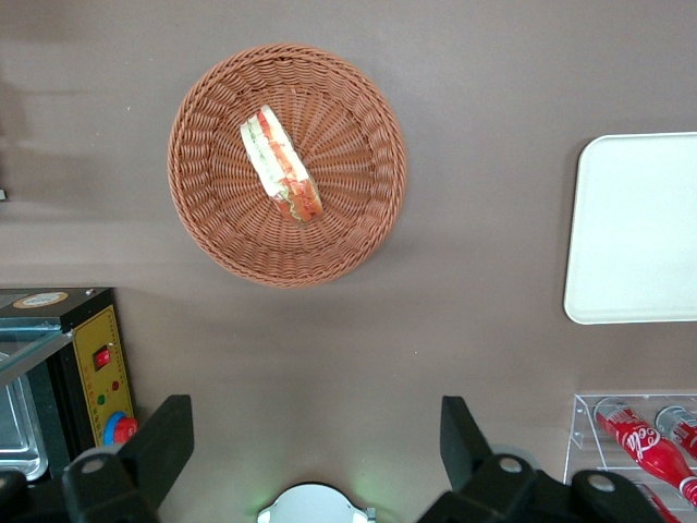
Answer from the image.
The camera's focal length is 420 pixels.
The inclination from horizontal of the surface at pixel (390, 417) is 0 degrees.
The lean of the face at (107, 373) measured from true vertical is 1 degree.
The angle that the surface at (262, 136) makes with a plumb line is 40 degrees.
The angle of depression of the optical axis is 75 degrees.
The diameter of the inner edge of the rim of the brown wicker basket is 27.4 centimeters.
